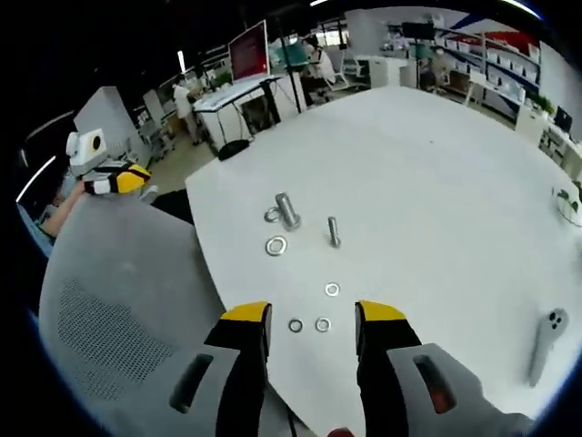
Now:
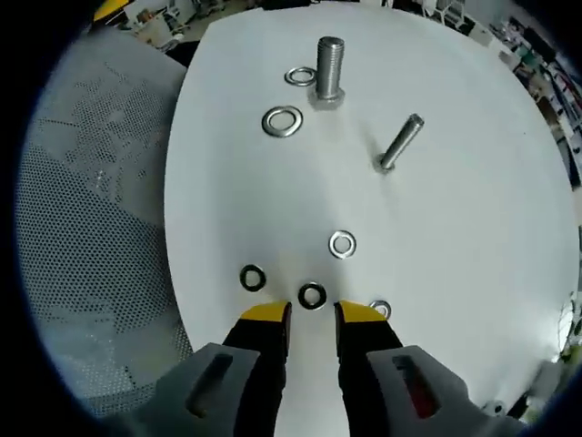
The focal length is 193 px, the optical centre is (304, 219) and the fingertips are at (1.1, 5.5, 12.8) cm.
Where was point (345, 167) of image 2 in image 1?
[317, 254]
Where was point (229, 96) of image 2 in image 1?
[238, 241]
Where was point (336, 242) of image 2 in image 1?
[328, 290]
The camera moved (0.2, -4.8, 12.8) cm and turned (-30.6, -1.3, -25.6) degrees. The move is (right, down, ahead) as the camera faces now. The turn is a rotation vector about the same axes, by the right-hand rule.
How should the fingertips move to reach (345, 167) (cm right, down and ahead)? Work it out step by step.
Match in image 1: (317, 254)
Lens distortion: too large to triangulate
Estimated depth ~ 14.3 cm
Right of the camera ~ 3.2 cm
Down from the camera ~ -3.9 cm
Offset = (right, down, depth) - fingertips = (3.2, -3.9, 14.3) - (1.1, 5.5, 12.8) = (2.1, -9.4, 1.5) cm
Between the fingers? no
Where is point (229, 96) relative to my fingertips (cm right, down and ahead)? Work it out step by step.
Match in image 1: (238, 241)
Lens distortion: too large to triangulate
Estimated depth ~ 16.5 cm
Right of the camera ~ -8.0 cm
Down from the camera ~ -13.1 cm
Offset = (right, down, depth) - fingertips = (-8.0, -13.1, 16.5) - (1.1, 5.5, 12.8) = (-9.1, -18.6, 3.7) cm
Between the fingers? no
